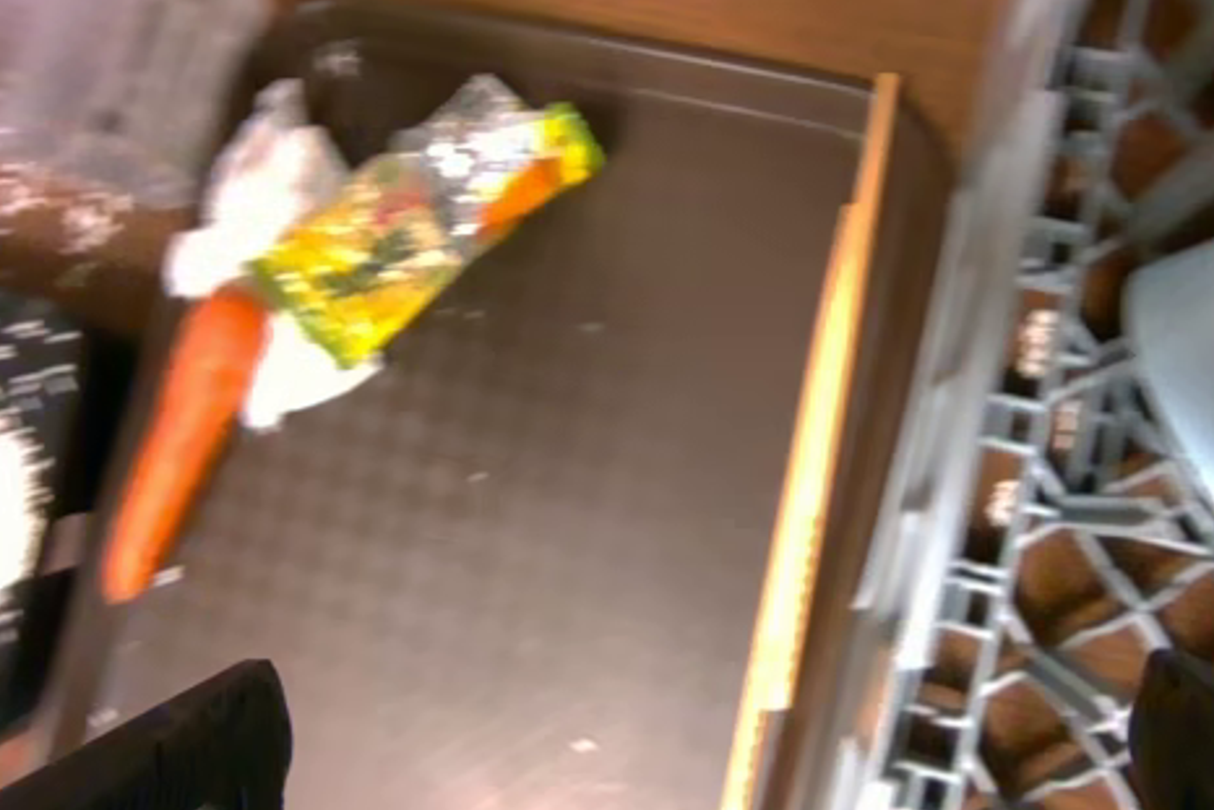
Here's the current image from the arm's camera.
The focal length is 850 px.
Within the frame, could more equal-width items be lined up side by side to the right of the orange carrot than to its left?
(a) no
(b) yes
b

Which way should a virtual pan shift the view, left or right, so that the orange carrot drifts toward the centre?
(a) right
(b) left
b

